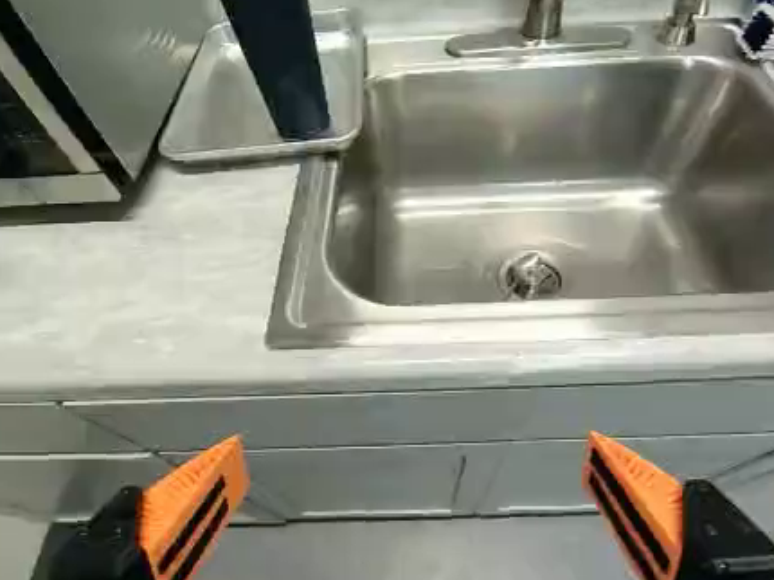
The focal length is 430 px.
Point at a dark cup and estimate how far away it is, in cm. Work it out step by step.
Position in the image: (288, 69)
Opposite edges: (242, 46), (313, 32)
Span in pixels = √((313 - 242)² + (46 - 32)²) = 72 px
True span ≈ 7.3 cm
Distance = focal length · true span / span in pixels = 430 · 7.3 / 72 = 43.6 cm
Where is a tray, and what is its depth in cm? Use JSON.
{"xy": [220, 121], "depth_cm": 55.9}
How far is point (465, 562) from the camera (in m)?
1.042
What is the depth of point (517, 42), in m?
0.599
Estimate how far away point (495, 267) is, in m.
0.689
